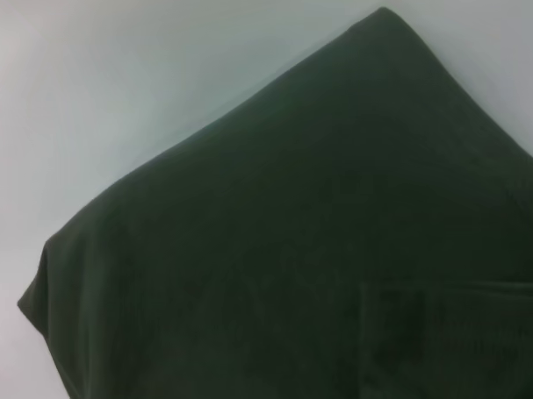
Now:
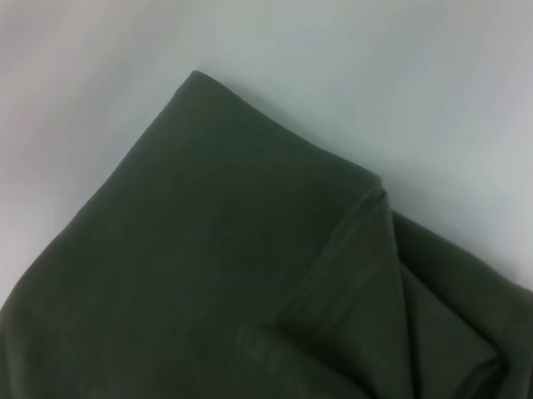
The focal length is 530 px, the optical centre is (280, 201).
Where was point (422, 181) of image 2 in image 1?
out of view
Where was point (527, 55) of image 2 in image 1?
out of view
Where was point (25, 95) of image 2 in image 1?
out of view
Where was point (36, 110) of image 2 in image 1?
out of view
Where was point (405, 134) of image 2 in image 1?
out of view
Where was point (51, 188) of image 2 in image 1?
[158, 83]
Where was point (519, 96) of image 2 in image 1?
out of view
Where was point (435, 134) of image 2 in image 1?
out of view
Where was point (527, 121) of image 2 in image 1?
out of view
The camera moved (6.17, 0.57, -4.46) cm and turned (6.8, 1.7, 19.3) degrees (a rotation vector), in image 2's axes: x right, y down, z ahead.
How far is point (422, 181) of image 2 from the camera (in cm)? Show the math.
In image 1: out of view, so can't triangulate
Estimated depth ≈ 28.4 cm
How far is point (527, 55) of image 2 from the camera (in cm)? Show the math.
In image 1: out of view, so can't triangulate
Estimated depth ≈ 28.8 cm
